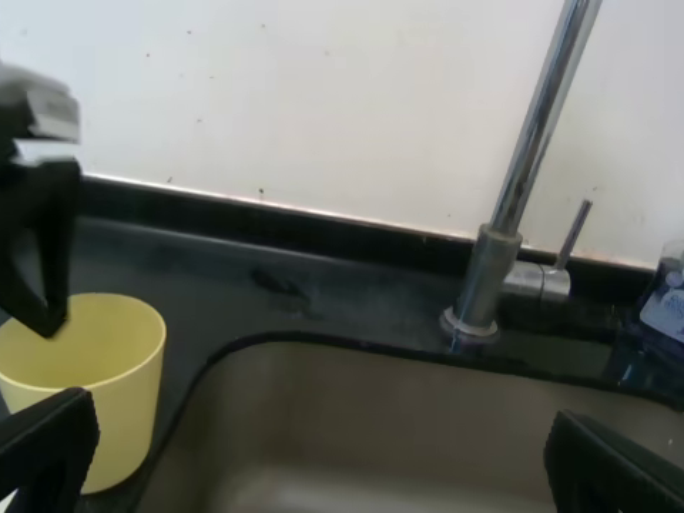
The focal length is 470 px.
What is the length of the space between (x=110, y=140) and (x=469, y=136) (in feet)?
1.200

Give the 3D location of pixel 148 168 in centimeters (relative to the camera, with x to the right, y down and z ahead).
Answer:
(-20.5, -9.3, 48.6)

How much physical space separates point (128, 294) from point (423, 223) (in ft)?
0.982

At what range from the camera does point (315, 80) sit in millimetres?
444

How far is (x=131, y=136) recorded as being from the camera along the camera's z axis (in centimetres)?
47.2

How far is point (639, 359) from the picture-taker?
43.4 cm

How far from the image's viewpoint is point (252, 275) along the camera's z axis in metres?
0.454

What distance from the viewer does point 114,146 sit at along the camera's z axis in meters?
0.477

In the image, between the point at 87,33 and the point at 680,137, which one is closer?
the point at 87,33

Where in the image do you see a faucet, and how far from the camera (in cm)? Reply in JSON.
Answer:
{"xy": [523, 185], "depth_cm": 37.9}

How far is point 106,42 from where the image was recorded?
434 millimetres

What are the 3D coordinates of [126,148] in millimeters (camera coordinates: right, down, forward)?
(-226, -113, 478)

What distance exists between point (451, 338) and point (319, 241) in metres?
0.171

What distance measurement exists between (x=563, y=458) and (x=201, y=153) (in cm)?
45.3

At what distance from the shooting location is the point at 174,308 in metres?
0.389

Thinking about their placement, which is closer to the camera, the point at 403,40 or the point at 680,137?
the point at 403,40

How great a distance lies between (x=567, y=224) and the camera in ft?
1.650

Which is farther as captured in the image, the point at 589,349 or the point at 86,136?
the point at 86,136
